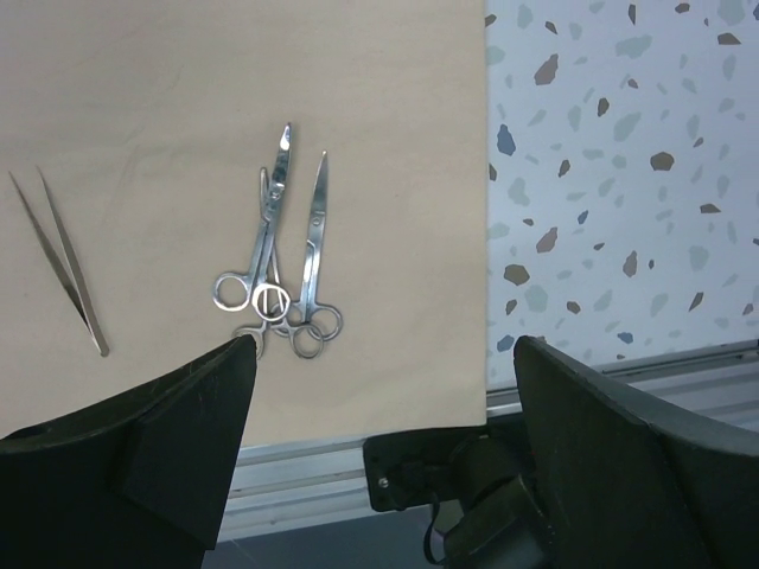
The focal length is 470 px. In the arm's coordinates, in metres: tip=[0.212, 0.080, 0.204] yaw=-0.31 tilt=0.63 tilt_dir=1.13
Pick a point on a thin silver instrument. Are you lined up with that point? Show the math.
Thin silver instrument: pixel (75, 287)
Going straight down, the gripper lands at: (360, 250)
Error right in the image ≈ -0.198 m
Error up in the image ≈ -0.022 m
Image right, in the arm's axes = (cos(yaw), sin(yaw)) = (cos(-0.31), sin(-0.31)) = (0.952, -0.305)
Image up, in the arm's axes = (-sin(yaw), cos(yaw)) = (0.305, 0.952)
Move = error right × image right + error up × image up = -0.198 × (0.952, -0.305) + (-0.022) × (0.305, 0.952) = (-0.195, 0.039) m
New position = tip + move = (0.212, 0.080) + (-0.195, 0.039) = (0.017, 0.119) m
Length of the move = √((-0.195)² + 0.039²) = 0.199 m
Lined up (within 0.02 m)? 0.199 ≥ 0.02, so no
